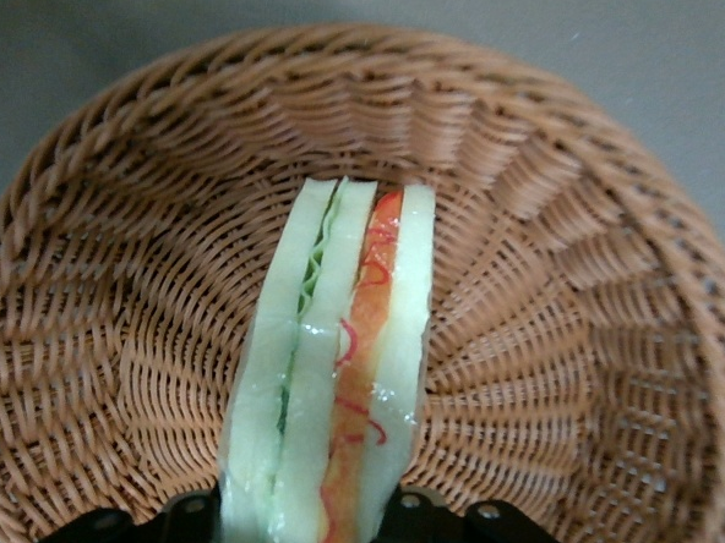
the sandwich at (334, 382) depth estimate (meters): 0.13
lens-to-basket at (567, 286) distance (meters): 0.19
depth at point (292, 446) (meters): 0.12
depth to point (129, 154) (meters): 0.16
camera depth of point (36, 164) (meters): 0.16
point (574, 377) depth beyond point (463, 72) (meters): 0.06
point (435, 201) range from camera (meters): 0.19
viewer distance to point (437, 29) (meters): 0.19
